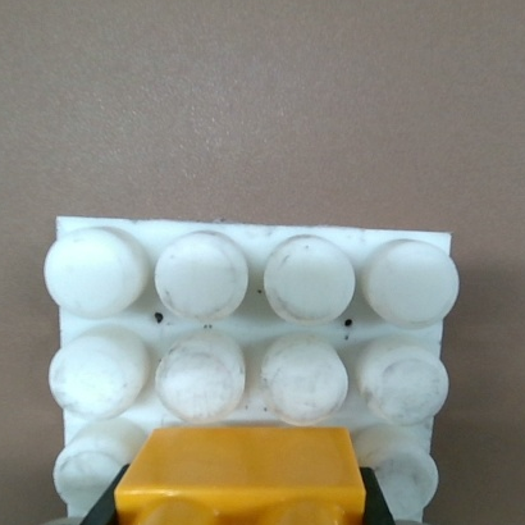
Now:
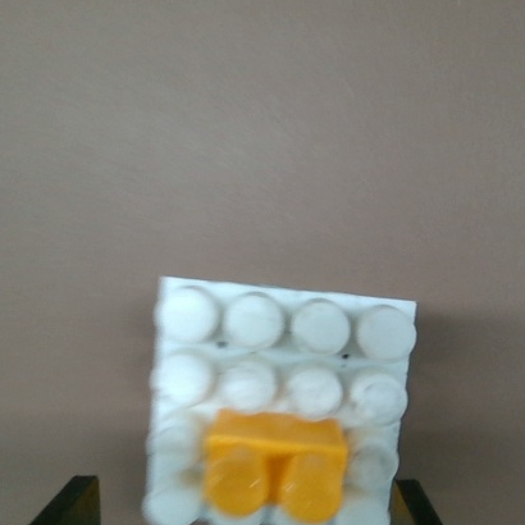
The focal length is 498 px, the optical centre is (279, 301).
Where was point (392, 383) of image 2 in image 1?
[425, 359]
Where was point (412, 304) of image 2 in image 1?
[445, 236]
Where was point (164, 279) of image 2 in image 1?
[61, 222]
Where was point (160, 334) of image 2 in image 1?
[63, 309]
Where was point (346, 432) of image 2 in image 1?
[357, 436]
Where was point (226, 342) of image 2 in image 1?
[162, 312]
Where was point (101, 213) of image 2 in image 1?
out of view
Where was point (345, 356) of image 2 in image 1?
[348, 322]
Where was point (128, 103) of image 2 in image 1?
out of view
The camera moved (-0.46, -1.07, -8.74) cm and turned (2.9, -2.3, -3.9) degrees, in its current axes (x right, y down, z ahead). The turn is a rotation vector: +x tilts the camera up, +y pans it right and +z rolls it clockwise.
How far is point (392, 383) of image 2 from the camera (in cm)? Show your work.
Match in image 1: (425, 359)
Lens distortion: small
With the camera's turn undone = (425, 359) rotated by (-2.9, 2.3, 3.9) degrees = (443, 396)
Shift in x = 443 - 392 = 51 px
Pixels from centre = 443 - 279 = 164 px
Depth = (focal length × move right - pixels from centre × move ahead) / shift = (498 × (-0.46) - 164 × (-8.74)) / 51 = (-229.08 - (-1433.36)) / 51 = 1204.28 / 51 = 23.6 cm
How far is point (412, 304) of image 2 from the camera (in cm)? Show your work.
Match in image 1: (445, 236)
Lens distortion: small
With the camera's turn undone = (445, 236) rotated by (-2.9, 2.3, 3.9) degrees = (470, 273)
Shift in x = 470 - 412 = 58 px
Pixels from centre = 470 - 279 = 191 px
Depth = (focal length × move right - pixels from centre × move ahead) / shift = (498 × (-0.46) - 191 × (-8.74)) / 58 = (-229.08 - (-1669.34)) / 58 = 1440.26 / 58 = 24.8 cm
